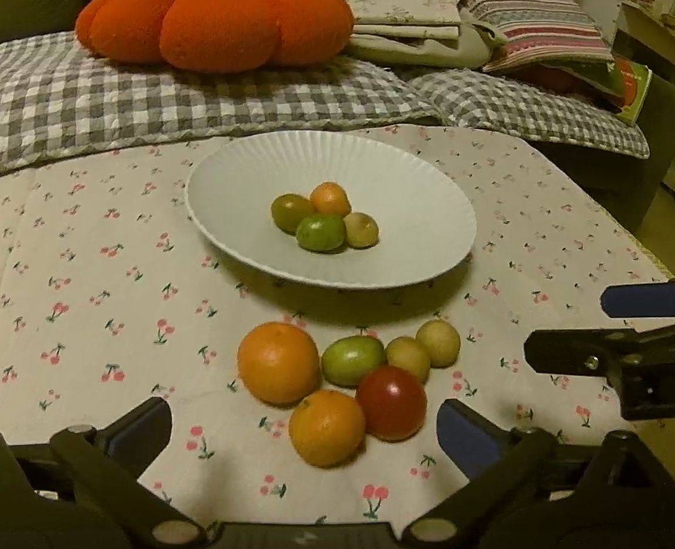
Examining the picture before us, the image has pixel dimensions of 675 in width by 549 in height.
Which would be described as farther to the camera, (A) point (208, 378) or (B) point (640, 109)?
(B) point (640, 109)

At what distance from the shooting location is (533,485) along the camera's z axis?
0.08 metres

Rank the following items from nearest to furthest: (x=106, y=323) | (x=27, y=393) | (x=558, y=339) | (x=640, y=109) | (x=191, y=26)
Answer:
1. (x=558, y=339)
2. (x=27, y=393)
3. (x=106, y=323)
4. (x=191, y=26)
5. (x=640, y=109)

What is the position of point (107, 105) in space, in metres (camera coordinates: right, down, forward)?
(-0.233, -0.180, 0.385)

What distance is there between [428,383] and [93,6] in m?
0.56

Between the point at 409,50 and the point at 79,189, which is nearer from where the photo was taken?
the point at 79,189

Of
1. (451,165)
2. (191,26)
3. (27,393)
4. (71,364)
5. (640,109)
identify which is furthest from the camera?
(640,109)

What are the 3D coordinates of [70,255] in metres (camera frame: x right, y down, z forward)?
(-0.195, -0.017, 0.279)

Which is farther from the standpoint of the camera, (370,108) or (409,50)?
(409,50)

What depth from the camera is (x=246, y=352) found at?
8.21 inches

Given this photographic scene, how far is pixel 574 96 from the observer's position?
0.76 metres

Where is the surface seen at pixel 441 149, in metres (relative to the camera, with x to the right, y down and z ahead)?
(0.124, -0.148, 0.495)

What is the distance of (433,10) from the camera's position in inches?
24.47

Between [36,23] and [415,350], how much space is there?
93.8 centimetres

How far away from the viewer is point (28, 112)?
1.149 ft

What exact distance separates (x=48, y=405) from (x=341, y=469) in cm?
16.0

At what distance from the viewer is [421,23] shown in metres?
0.62

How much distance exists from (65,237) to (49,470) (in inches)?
10.67

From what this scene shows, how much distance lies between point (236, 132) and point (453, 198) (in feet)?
0.77

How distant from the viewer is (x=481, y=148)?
0.51 meters

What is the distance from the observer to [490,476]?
7.5 cm

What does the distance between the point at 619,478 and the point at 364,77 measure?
0.56 m

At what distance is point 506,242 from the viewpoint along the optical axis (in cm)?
37.4
